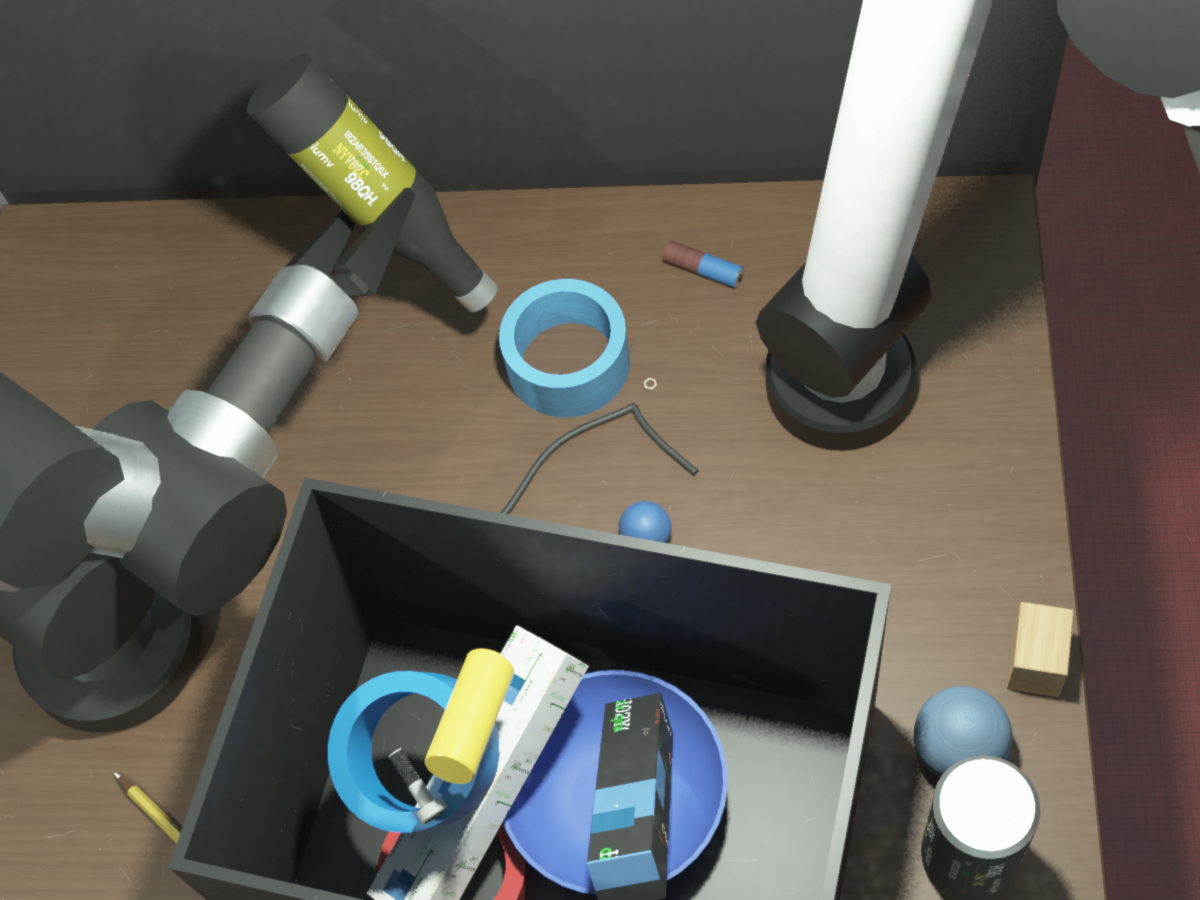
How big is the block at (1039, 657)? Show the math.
Real span ≈ 6.3 cm
Edges: (1035, 693), (1045, 605)
Apparent span = sqrt((1045 - 1035)^2 + (693 - 605)^2) = 89 px
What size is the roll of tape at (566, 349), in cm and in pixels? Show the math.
Real span ≈ 11.0 cm
Edges: (548, 281), (584, 414)
Apparent span = sqrt((584 - 548)^2 + (414 - 281)^2) = 138 px
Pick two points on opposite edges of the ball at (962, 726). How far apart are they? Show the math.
Real span ≈ 6.4 cm
Edges: (914, 740), (1007, 715)
Apparent span = sqrt((1007 - 914)^2 + (740 - 715)^2) = 96 px
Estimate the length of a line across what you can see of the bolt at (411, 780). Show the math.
Real span ≈ 5.0 cm
Edges: (393, 752), (436, 817)
Apparent span = sqrt((436 - 393)^2 + (817 - 752)^2) = 78 px
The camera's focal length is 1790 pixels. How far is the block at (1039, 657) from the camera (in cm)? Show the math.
Depth = focal length * real span / apparent span = 1790 * 6.3 / 89 = 126.7 cm
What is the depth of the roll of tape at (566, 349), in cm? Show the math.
Depth = focal length * real span / apparent span = 1790 * 11.0 / 138 = 142.7 cm
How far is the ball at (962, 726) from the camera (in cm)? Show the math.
Depth = focal length * real span / apparent span = 1790 * 6.4 / 96 = 119.3 cm
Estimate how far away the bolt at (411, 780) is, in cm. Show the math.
Depth = focal length * real span / apparent span = 1790 * 5.0 / 78 = 114.7 cm
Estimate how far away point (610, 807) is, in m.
1.13
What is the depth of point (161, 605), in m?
1.33
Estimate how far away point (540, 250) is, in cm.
148.7
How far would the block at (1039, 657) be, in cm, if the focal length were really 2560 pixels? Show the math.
Depth = focal length * real span / apparent span = 2560 * 6.3 / 89 = 181.2 cm
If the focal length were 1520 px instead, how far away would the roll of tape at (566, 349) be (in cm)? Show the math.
Depth = focal length * real span / apparent span = 1520 * 11.0 / 138 = 121.2 cm
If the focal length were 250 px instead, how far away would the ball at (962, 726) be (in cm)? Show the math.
Depth = focal length * real span / apparent span = 250 * 6.4 / 96 = 16.7 cm
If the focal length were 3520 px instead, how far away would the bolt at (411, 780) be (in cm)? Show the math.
Depth = focal length * real span / apparent span = 3520 * 5.0 / 78 = 225.6 cm
